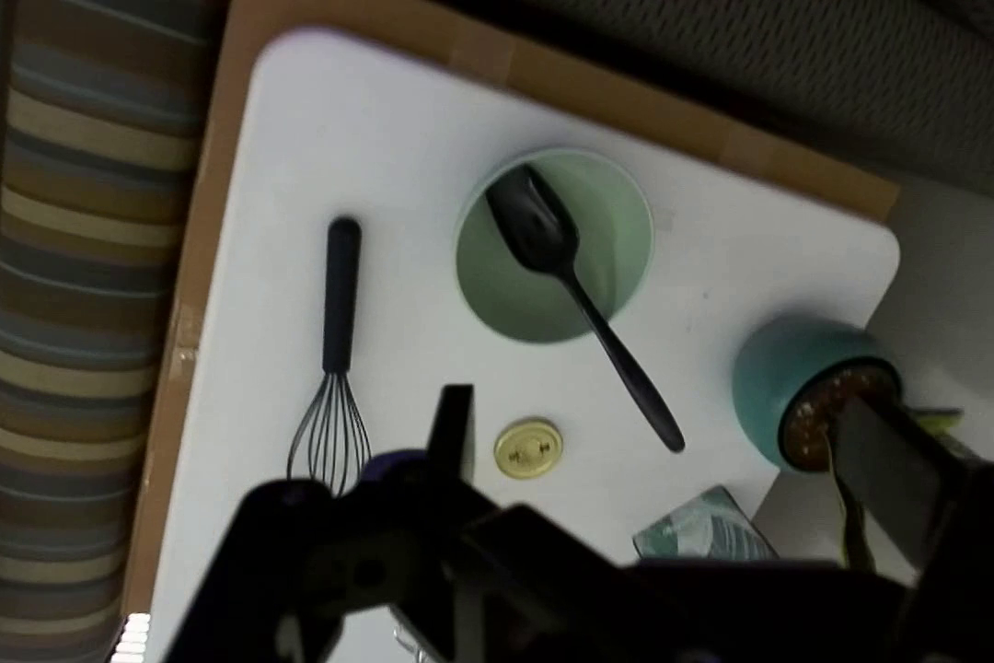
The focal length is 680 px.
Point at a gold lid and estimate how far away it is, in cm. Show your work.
Position in the image: (526, 452)
Edges: (494, 448), (561, 448)
Apparent size = 561 − 494 = 67 px
Physical size ≈ 6.6 cm
Distance from the camera = focal length × physical size / apparent size = 680 × 6.6 / 67 = 67.0 cm
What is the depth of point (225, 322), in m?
0.51
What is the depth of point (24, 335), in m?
0.53
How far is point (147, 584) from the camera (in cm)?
62.6
